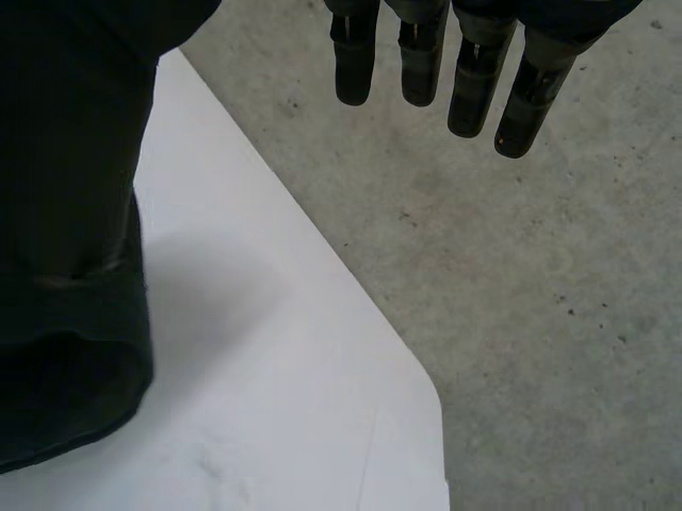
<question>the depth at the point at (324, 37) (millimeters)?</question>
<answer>Roughly 514 mm.</answer>
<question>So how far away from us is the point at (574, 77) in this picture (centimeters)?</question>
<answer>Roughly 47.1 cm.</answer>
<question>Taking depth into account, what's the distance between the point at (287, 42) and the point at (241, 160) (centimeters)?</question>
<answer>Roughly 16.1 cm.</answer>
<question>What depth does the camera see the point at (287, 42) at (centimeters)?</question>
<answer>Roughly 52.4 cm.</answer>
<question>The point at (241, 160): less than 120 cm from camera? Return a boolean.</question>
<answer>True</answer>
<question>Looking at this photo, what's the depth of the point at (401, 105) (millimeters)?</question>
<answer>Roughly 519 mm.</answer>
